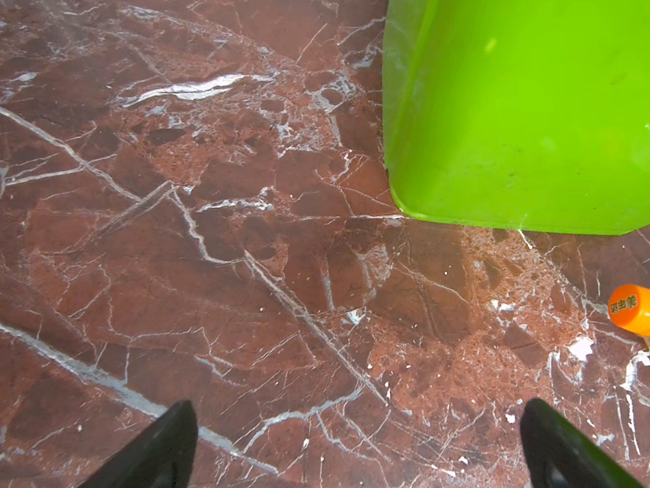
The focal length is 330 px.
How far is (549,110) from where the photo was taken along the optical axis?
139 mm

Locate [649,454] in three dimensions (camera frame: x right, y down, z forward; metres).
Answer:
(0.225, 0.136, 0.210)

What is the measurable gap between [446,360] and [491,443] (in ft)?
0.180

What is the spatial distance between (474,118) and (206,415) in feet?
0.726

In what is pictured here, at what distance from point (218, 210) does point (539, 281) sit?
10.14 inches

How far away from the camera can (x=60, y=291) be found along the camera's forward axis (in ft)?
0.786

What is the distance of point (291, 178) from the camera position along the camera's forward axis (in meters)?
0.272

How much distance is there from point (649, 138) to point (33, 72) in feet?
1.434

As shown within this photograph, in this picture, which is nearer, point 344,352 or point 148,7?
point 344,352

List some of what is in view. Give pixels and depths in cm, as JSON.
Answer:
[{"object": "lime-green bin", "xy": [605, 81], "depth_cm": 12.2}]

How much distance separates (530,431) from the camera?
0.282ft

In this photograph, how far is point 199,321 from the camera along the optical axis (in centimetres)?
23.5

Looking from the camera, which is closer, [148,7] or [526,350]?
[526,350]

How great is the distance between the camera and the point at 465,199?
0.733 ft

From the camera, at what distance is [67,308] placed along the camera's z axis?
0.236 metres

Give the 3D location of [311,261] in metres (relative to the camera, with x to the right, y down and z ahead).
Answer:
(-0.008, 0.012, 0.250)

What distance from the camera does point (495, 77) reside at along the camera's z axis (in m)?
0.129

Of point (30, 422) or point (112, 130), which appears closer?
point (30, 422)
